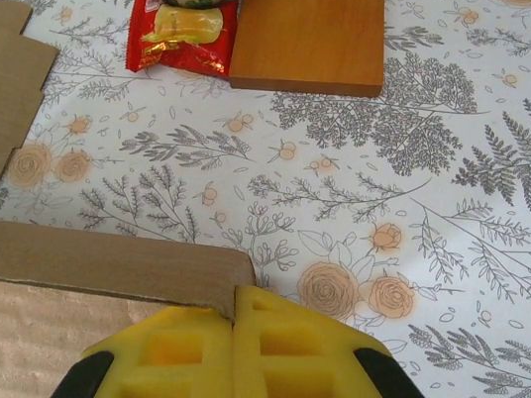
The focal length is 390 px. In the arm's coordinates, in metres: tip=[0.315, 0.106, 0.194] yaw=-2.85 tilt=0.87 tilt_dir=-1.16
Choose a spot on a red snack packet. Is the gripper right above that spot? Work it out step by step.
Red snack packet: pixel (180, 32)
Going straight down, the gripper lands at: (269, 323)
Gap right in the picture ≈ -0.060 m
Gap up in the picture ≈ 0.229 m
Picture right, in the arm's axes = (cos(yaw), sin(yaw)) = (cos(-2.85), sin(-2.85)) = (-0.958, -0.287)
Picture up, in the arm's axes = (-sin(yaw), cos(yaw)) = (0.287, -0.958)
Move = gap right × picture right + gap up × picture up = -0.060 × (-0.958, -0.287) + 0.229 × (0.287, -0.958) = (0.123, -0.202) m
New position = tip + move = (0.315, 0.106) + (0.123, -0.202) = (0.438, -0.096) m
Distance to move = √(0.123² + (-0.202)²) = 0.237 m
Lined up (within 0.02 m)? 0.237 ≥ 0.02, so no
